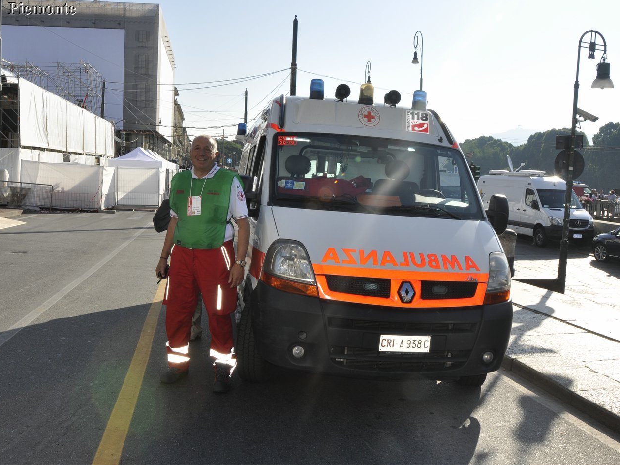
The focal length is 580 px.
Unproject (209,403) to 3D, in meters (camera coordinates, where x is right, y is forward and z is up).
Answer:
(-0.69, 3.99, -1.18)

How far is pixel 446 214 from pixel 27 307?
4835 millimetres

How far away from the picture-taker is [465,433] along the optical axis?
384 centimetres

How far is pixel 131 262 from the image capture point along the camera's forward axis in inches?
414

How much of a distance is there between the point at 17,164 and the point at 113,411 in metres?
22.4

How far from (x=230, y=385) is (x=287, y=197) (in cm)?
145

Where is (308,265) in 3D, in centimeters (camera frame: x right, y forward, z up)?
(-1, 368, -21)

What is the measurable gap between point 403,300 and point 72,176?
22937 mm

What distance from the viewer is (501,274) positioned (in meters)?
3.96

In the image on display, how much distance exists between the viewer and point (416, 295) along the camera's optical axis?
367 centimetres

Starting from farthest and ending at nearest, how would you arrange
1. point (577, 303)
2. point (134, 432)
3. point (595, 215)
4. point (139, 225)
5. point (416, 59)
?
point (595, 215), point (416, 59), point (139, 225), point (577, 303), point (134, 432)

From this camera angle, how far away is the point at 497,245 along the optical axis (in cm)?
414

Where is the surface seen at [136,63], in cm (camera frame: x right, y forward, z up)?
(-1968, 6509, 1910)

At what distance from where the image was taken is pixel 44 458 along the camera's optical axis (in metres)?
3.12

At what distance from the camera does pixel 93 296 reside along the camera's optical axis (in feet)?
23.8

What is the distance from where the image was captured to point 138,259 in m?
11.0

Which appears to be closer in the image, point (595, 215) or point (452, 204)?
point (452, 204)

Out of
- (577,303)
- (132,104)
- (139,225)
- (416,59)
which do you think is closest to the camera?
(577,303)

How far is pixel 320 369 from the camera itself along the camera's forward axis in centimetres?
366

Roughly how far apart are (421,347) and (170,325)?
1819mm

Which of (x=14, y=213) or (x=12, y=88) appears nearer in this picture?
(x=14, y=213)

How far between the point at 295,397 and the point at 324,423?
46 cm

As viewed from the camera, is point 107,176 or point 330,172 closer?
point 330,172
